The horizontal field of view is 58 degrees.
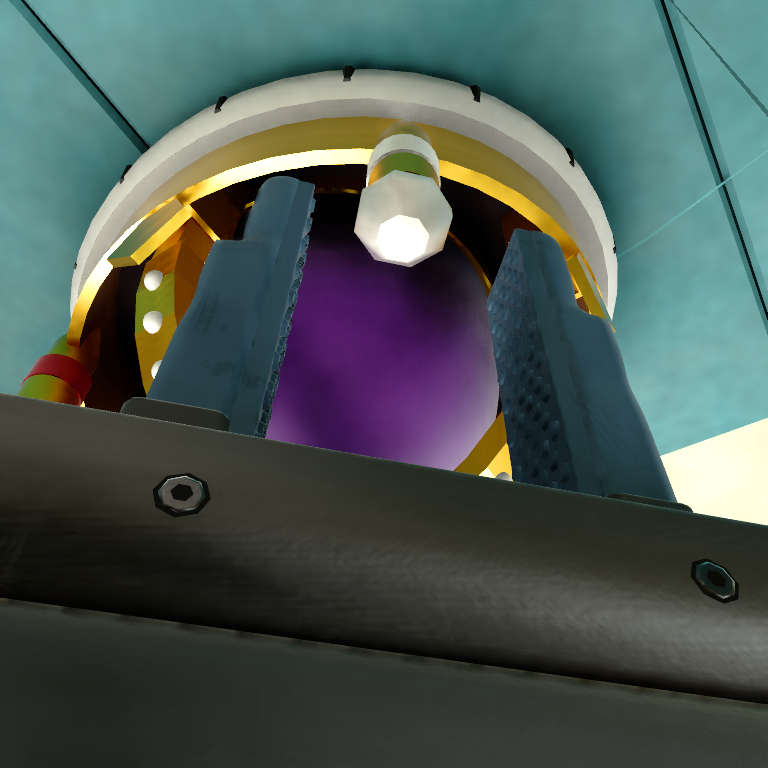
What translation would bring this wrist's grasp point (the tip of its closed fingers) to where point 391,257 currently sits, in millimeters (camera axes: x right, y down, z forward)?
(-3, 1, 8)

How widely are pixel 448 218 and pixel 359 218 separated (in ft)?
0.067

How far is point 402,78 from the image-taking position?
206 mm

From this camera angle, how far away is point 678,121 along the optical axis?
0.224 metres

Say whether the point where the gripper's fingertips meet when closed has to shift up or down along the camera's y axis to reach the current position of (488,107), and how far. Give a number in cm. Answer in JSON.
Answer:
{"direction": "up", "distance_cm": 5.3}

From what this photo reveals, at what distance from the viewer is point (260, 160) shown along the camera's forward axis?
7.49 inches

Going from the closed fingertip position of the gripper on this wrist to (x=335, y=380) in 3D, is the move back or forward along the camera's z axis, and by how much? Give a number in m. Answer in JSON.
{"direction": "forward", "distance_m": 0.047}

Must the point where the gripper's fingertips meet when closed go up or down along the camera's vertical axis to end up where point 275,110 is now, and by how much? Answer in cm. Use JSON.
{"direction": "up", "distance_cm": 5.2}

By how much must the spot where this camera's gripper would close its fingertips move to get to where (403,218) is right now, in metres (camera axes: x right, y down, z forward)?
(0.000, -0.006, 0.001)

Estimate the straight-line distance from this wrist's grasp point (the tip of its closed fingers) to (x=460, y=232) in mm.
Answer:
101

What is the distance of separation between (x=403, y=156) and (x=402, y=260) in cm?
2.8

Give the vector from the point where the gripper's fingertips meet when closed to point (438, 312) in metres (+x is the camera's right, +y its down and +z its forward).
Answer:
(0.012, 0.009, 0.057)

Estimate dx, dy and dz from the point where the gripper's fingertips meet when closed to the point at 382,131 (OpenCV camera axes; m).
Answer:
(-0.005, -0.043, 0.048)

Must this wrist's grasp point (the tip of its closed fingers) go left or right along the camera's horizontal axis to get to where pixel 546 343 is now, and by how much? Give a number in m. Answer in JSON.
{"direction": "right", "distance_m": 0.022}

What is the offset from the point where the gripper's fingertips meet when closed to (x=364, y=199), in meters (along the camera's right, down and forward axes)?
(-0.009, -0.012, 0.005)

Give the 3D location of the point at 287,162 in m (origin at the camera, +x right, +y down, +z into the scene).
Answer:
(-0.027, -0.061, 0.190)

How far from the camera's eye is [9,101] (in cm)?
22.6

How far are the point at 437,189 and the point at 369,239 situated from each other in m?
0.019

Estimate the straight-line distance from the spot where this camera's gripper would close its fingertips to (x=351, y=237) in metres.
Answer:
0.064

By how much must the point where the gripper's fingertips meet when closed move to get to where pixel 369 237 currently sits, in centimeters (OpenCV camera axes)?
(-0.8, -0.3, 0.7)
